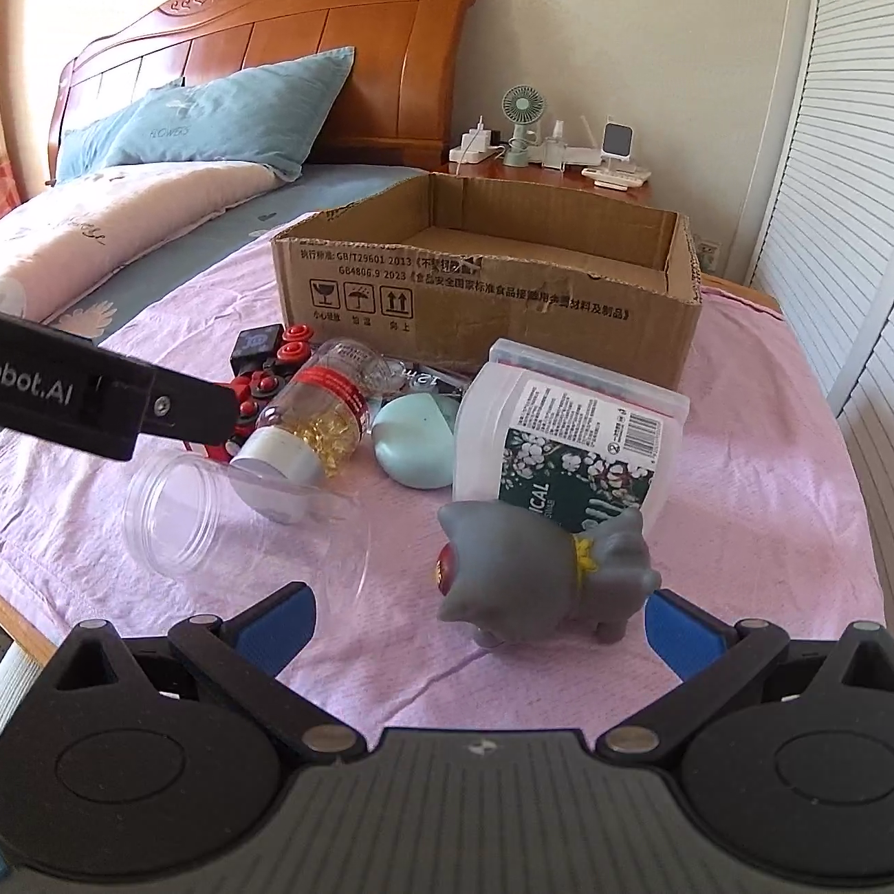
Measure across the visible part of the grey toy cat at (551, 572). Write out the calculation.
Real span ~ 7.3 cm
Edge pixels: (437, 575), (653, 570)
Span in pixels = sqrt((653 - 437)**2 + (575 - 570)**2) = 216 px
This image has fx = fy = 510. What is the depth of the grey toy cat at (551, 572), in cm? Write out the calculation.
Depth = focal length * real span / span in pixels = 510 * 7.3 / 216 = 17.2 cm
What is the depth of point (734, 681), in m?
0.068
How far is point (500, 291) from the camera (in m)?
0.258
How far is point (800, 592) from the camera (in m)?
0.204
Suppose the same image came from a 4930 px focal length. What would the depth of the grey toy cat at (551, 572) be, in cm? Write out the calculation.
Depth = focal length * real span / span in pixels = 4930 * 7.3 / 216 = 166.6 cm
